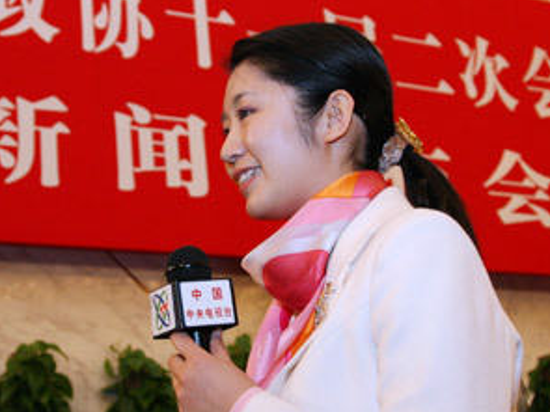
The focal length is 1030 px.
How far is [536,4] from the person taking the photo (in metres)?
4.73

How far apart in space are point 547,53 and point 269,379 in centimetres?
365

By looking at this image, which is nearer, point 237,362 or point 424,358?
point 424,358

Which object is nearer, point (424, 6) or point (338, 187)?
point (338, 187)

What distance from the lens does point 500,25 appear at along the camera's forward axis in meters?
4.57

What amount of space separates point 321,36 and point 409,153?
0.74 feet

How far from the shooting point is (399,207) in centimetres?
138

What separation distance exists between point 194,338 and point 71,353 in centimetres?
212

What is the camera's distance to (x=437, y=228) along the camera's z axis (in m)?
1.21

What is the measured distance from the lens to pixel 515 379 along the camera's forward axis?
1.24 m

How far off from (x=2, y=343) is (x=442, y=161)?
1.84 meters

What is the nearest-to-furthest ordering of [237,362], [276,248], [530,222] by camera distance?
[276,248], [237,362], [530,222]

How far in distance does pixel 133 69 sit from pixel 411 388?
266 centimetres

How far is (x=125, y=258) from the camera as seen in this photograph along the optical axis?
3.53m

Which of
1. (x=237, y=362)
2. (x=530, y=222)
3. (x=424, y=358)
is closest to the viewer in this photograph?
(x=424, y=358)

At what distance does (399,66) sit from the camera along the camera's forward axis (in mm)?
4161

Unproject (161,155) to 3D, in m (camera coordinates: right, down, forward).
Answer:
(-0.39, -0.17, 3.50)

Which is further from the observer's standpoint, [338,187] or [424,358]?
[338,187]

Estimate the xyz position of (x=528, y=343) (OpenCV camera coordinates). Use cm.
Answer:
(101, 55, 419)

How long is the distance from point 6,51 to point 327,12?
1.35 meters

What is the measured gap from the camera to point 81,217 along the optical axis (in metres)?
3.30

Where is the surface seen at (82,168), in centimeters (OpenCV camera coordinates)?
(-63, -12, 335)

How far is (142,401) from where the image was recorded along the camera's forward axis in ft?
10.2
